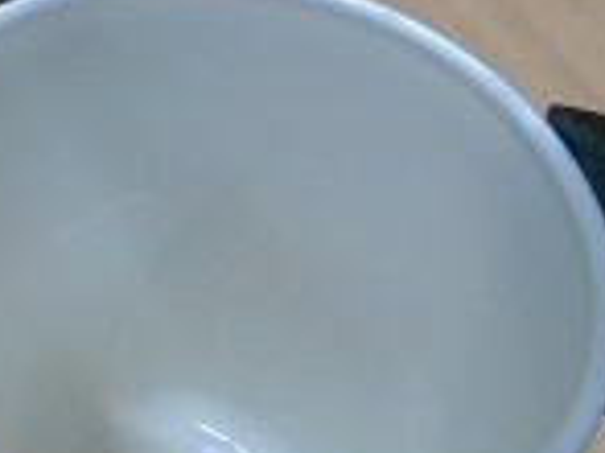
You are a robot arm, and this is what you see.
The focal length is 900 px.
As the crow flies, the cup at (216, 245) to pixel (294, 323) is 1.6 cm.
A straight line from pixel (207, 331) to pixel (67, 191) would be 3.9 cm long.
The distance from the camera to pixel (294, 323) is 13.7 cm.
